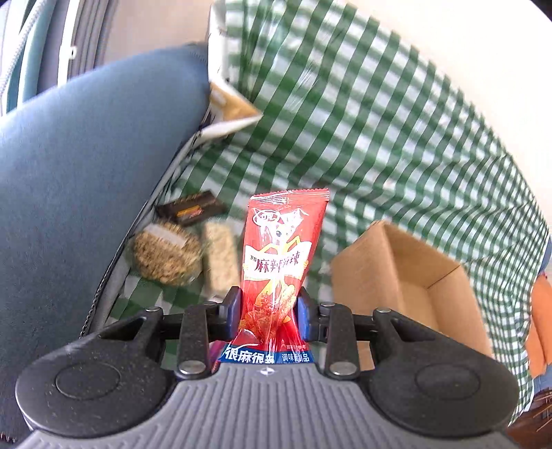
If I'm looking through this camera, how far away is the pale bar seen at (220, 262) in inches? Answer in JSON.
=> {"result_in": 12.8}
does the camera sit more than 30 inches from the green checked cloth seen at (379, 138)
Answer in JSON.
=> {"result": false}
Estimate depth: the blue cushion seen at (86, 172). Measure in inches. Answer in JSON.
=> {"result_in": 6.6}
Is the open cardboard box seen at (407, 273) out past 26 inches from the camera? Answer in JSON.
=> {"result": false}
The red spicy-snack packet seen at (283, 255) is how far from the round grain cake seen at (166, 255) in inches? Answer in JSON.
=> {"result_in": 6.6}
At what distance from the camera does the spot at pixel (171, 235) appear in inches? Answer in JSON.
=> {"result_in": 11.5}
